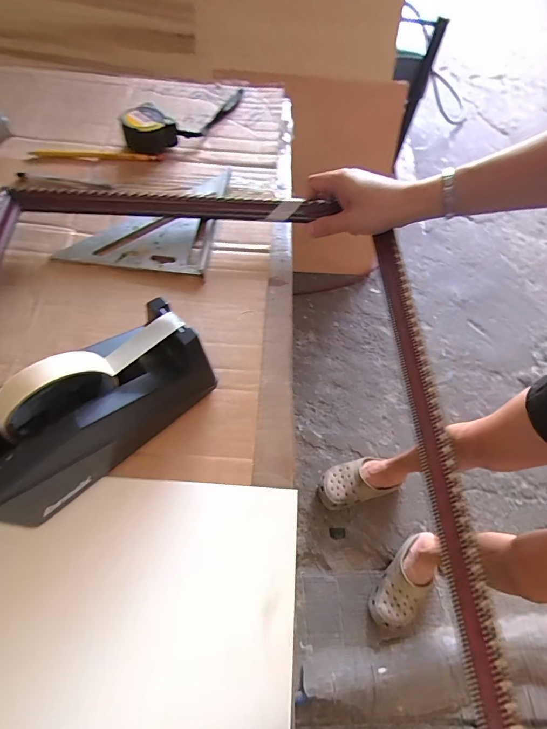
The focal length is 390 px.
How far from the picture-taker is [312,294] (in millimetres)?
1406

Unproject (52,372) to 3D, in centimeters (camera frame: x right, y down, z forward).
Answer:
(-14.9, 0.5, 26.3)

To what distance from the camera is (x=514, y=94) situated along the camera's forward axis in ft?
7.19

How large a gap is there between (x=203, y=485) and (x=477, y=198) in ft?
1.29

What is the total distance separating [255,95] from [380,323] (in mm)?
908

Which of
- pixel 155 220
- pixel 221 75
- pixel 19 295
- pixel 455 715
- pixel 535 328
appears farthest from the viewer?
pixel 535 328

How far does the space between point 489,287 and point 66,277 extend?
1524 millimetres

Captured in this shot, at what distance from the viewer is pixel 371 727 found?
0.86 m

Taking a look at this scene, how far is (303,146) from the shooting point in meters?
1.31

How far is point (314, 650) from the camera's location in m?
0.93

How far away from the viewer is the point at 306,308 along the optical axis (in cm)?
138.3

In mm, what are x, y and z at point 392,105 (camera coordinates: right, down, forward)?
(404, -877, 1315)

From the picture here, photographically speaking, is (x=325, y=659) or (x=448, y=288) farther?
(x=448, y=288)

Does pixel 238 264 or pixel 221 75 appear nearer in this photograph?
pixel 238 264

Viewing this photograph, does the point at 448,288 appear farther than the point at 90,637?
Yes

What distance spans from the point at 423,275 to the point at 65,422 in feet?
4.78

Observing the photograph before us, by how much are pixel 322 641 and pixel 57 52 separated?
5.644ft

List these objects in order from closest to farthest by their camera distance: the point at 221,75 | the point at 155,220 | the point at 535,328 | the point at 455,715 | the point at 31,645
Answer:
1. the point at 31,645
2. the point at 155,220
3. the point at 455,715
4. the point at 221,75
5. the point at 535,328

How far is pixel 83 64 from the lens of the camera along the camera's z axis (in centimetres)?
105.2

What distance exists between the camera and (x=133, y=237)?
476 millimetres

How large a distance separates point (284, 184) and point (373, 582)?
97.9 cm

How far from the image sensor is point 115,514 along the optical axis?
1.136ft

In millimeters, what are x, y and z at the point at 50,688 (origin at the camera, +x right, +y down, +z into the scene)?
(-167, 243, 291)
